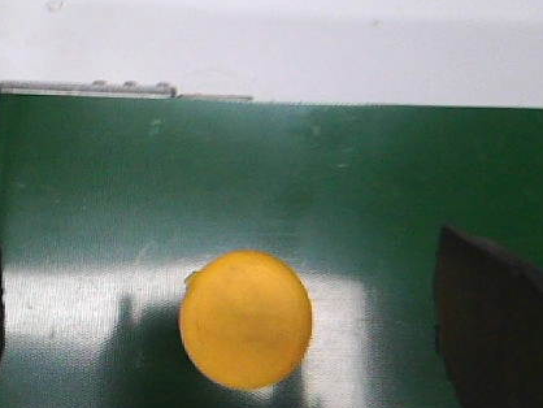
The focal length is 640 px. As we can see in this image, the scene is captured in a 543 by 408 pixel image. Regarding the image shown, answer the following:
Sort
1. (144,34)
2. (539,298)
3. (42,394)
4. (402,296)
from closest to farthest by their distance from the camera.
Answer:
(539,298)
(42,394)
(402,296)
(144,34)

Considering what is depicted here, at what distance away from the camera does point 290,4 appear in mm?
352

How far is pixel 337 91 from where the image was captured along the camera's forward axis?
344 millimetres

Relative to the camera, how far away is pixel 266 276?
0.530ft

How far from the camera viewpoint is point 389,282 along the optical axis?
0.263 meters

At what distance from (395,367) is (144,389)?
0.313 ft

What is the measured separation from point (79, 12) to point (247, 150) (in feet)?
0.481

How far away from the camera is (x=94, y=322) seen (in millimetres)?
248

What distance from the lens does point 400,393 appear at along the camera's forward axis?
25.6 centimetres

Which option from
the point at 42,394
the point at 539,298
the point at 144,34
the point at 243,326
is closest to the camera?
the point at 539,298

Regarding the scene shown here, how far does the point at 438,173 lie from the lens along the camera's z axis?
27.1cm

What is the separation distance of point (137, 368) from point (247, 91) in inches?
6.19

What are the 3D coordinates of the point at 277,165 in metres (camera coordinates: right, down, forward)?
(0.002, -0.016, 0.265)

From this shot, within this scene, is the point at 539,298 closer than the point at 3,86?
Yes

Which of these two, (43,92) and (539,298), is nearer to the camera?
(539,298)

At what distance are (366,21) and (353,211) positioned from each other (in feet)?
0.455

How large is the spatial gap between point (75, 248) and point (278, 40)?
16.5 cm

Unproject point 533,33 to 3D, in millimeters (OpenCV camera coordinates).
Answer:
(145, -96, 362)

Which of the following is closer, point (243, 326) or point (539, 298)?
point (539, 298)

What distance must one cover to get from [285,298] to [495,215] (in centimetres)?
14.2

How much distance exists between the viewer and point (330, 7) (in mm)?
354

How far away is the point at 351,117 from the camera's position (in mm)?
271

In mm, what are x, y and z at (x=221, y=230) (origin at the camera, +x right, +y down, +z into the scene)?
(-20, 11, 259)
